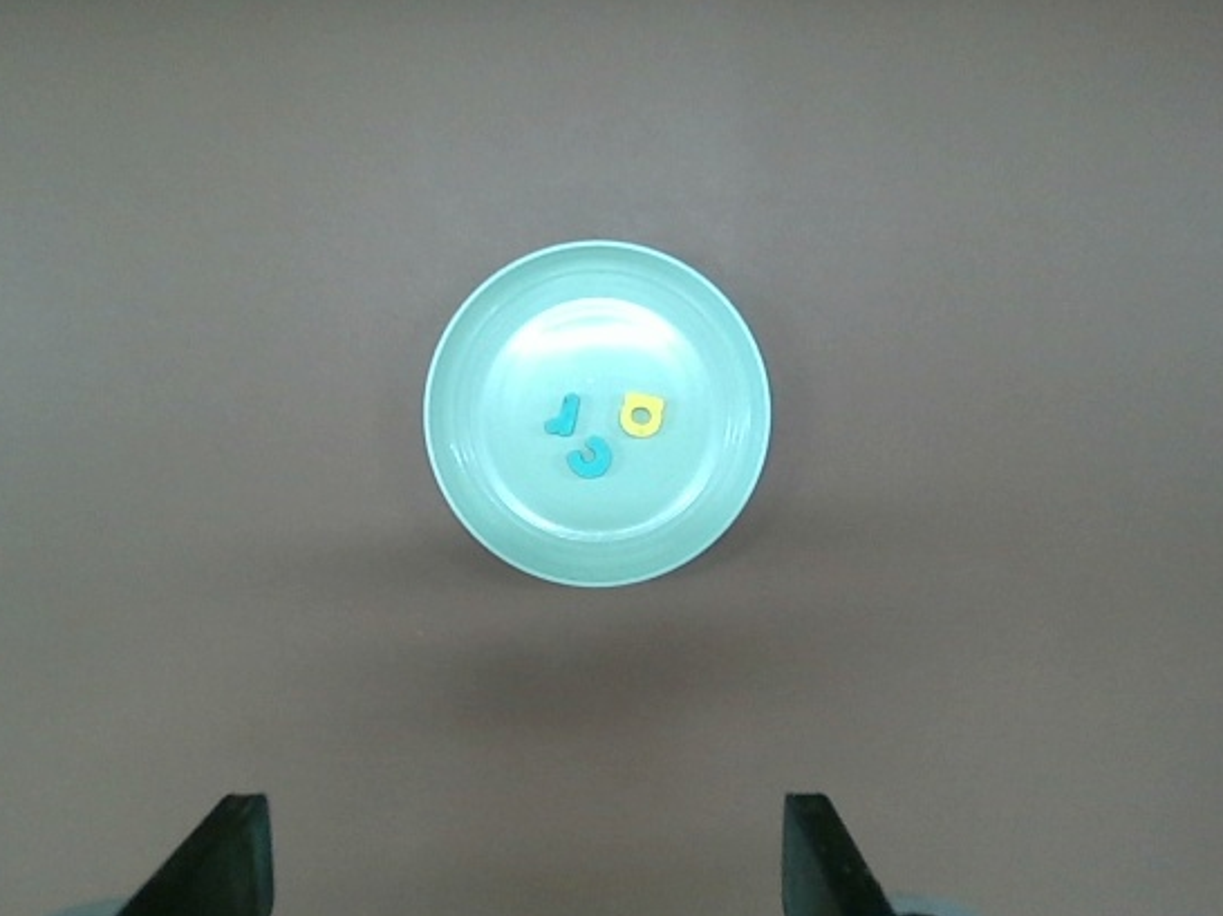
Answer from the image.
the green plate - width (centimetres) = 20
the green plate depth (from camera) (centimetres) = 51
